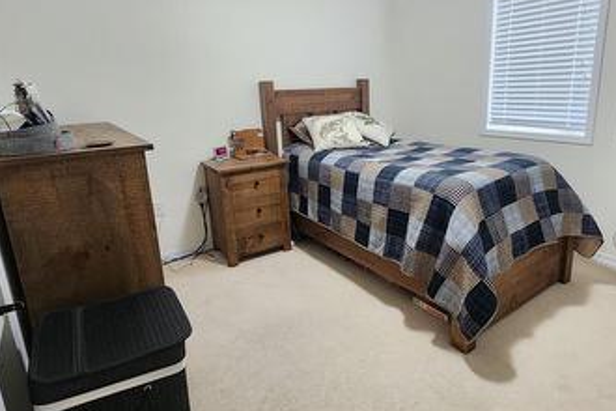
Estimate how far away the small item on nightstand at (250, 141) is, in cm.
306.8
